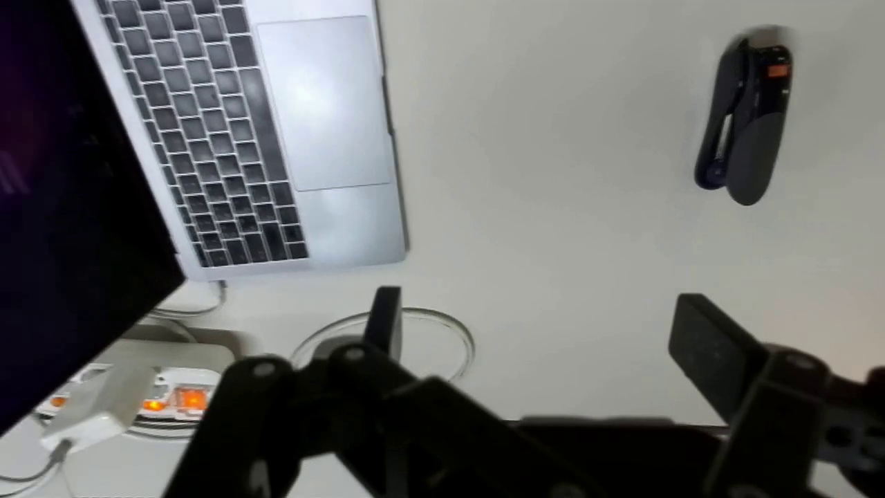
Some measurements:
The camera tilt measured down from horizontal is 57°.
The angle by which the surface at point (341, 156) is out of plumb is 90°.
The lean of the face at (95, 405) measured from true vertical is 2°.
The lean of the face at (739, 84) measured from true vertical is 10°.
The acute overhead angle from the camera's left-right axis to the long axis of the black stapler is 86°.
